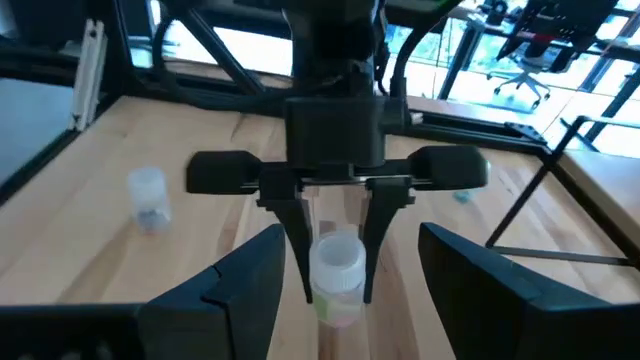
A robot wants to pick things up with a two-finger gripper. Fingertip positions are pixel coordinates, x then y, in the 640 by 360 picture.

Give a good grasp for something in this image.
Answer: [[119, 207], [179, 194]]

